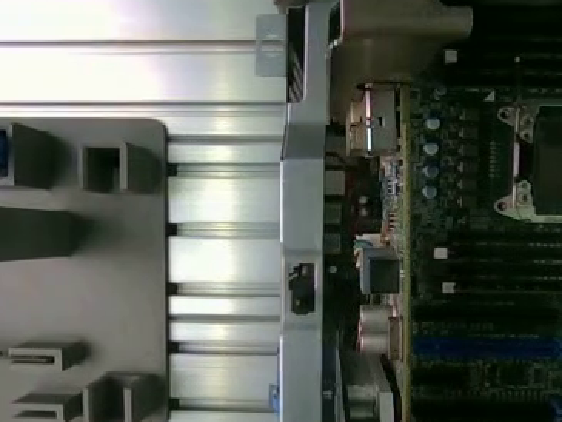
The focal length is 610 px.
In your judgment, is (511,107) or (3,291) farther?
(3,291)

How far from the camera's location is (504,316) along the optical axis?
0.363 meters

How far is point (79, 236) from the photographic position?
416 mm

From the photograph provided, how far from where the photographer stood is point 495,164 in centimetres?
36.7

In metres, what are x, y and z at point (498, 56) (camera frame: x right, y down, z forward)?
(0.131, -0.093, 0.366)

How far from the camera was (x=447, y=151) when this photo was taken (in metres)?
0.371

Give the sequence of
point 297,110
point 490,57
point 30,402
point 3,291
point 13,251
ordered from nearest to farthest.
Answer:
point 297,110 < point 13,251 < point 490,57 < point 30,402 < point 3,291

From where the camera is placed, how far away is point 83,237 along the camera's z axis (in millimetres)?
416

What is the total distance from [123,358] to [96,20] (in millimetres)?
223

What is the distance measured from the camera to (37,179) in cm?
40.5

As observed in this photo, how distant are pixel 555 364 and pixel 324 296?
0.210 m

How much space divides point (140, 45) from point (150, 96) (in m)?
0.033

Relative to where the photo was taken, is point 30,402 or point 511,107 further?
point 30,402

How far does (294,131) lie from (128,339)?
23.0 centimetres

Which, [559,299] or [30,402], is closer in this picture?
[559,299]

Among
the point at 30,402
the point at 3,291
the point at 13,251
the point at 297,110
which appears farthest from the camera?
the point at 3,291

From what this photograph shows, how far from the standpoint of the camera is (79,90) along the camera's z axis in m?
0.423

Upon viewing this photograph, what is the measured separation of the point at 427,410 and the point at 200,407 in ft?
0.501

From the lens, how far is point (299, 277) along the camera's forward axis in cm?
23.4

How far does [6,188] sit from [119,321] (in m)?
0.111

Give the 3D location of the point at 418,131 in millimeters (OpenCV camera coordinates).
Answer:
(84, -48, 374)

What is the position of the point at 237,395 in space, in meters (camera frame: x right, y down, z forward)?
(-0.029, 0.125, 0.404)

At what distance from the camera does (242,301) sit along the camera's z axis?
406 millimetres
